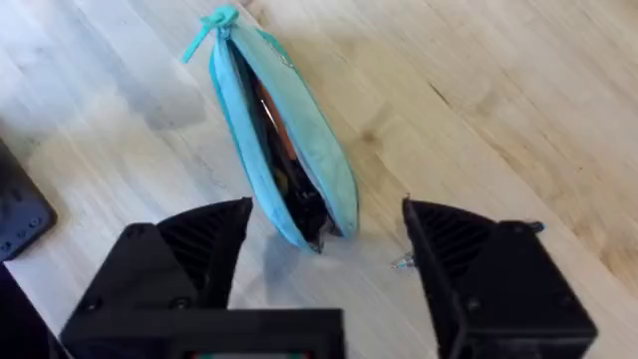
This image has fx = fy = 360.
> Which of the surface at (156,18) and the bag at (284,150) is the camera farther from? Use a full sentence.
Comparing the surface at (156,18) with the bag at (284,150), the object at greater depth is the surface at (156,18).
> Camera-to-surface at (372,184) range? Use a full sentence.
Measured from the camera, the surface at (372,184) is 36.5 cm away.
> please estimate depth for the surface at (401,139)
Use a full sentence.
The depth of the surface at (401,139) is 36.9 cm.
